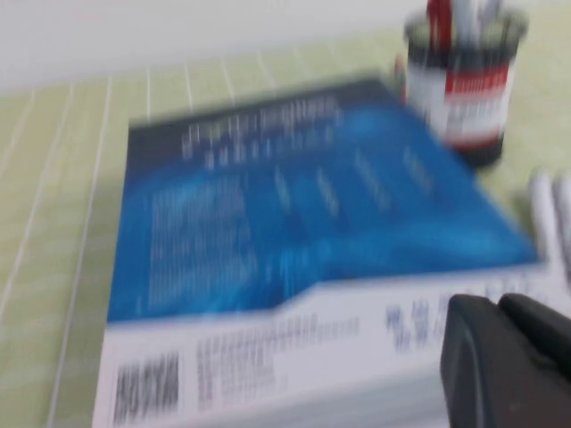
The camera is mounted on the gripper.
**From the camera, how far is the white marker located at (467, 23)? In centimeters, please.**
35.7 cm

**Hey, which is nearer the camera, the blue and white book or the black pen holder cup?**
the blue and white book

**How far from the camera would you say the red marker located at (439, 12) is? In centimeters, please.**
37.4 cm

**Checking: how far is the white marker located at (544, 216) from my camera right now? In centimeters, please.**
36.5 cm

